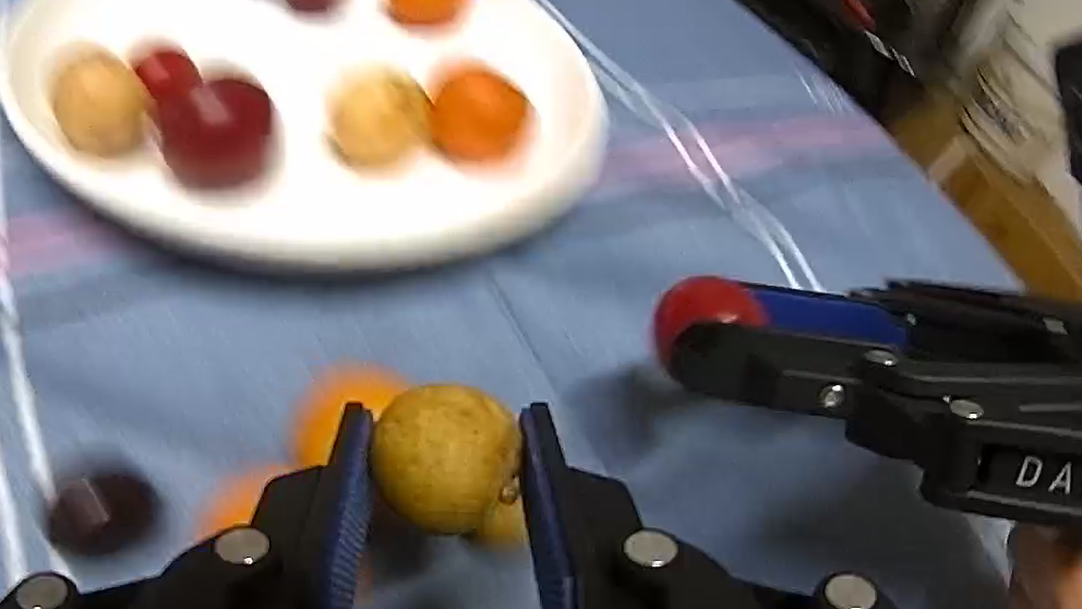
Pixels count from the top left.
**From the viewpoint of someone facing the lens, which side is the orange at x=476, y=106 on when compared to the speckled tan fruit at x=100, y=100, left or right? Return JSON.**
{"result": "left"}

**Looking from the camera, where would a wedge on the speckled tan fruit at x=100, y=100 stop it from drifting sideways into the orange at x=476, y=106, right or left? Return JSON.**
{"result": "right"}

